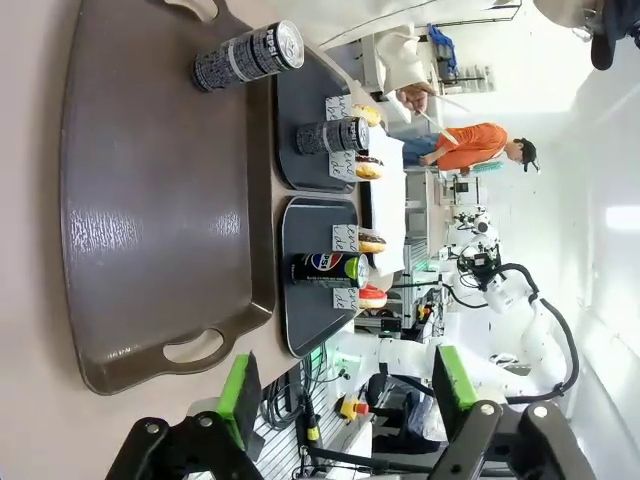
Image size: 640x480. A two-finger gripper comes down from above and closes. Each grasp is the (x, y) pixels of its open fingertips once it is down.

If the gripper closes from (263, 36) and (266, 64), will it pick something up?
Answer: No

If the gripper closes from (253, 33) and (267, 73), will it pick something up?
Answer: No

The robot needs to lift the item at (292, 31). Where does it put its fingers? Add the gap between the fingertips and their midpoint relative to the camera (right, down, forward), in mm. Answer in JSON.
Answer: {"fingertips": [[255, 18], [275, 84]], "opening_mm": 73, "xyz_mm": [-56, -195, 327]}

